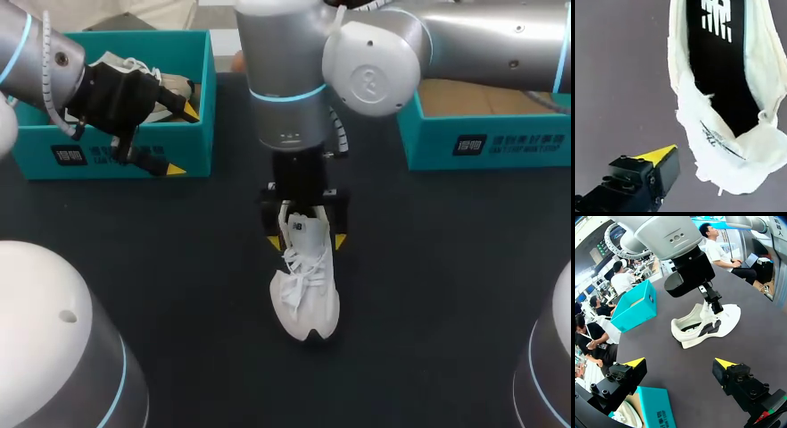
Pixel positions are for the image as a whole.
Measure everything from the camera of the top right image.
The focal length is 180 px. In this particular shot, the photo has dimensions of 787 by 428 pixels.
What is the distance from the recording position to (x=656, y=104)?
24.2 cm

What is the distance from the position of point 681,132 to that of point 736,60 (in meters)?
0.129

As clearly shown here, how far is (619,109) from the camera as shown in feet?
0.846

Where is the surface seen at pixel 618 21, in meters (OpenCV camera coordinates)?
(-0.094, -0.107, 0.215)

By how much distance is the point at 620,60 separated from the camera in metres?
0.232

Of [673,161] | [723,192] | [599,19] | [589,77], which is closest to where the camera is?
[673,161]

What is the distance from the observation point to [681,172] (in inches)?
10.88

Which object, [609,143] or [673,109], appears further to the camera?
[609,143]

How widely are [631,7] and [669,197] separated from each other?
1.021 feet

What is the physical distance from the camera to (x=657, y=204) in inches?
3.48

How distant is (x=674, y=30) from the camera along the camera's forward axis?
0.406 feet

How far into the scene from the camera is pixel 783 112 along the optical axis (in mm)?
211

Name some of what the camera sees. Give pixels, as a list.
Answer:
- white shoe (772, 73)

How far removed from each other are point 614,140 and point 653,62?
0.489 feet

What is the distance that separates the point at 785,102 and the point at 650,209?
0.208 meters

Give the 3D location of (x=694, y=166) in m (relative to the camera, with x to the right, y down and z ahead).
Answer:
(0.016, 0.094, 0.267)

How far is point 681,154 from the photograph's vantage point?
0.263 metres

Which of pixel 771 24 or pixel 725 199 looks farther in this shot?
pixel 725 199
